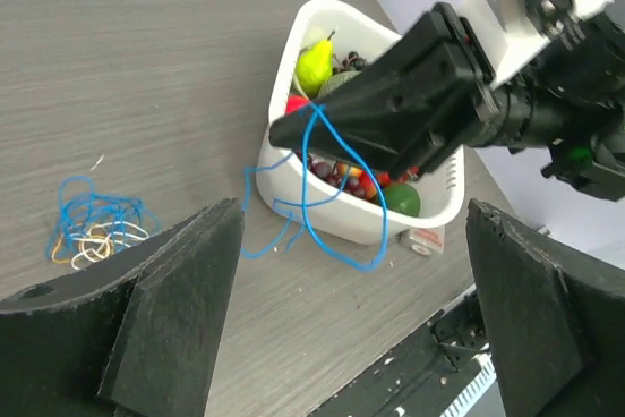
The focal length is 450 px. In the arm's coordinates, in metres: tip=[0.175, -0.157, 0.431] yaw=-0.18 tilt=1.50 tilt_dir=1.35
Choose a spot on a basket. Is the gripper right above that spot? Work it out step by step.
Basket: at (353, 219)
Going straight down, the gripper lands at: (149, 374)
Offset right in the picture ≈ 0.183 m
Offset up in the picture ≈ 0.179 m
Picture right, in the arm's axes = (cos(yaw), sin(yaw)) = (cos(-0.18), sin(-0.18)) = (0.984, -0.179)
Picture up, in the arm's axes = (-sin(yaw), cos(yaw)) = (0.179, 0.984)
Move = offset right × picture right + offset up × picture up = 0.183 × (0.984, -0.179) + 0.179 × (0.179, 0.984) = (0.212, 0.143) m
New position = tip + move = (0.175, -0.157) + (0.212, 0.143) = (0.387, -0.014) m
Distance to move = √(0.212² + 0.143²) = 0.256 m
Lined up (within 0.02 m)? 0.256 ≥ 0.02, so no
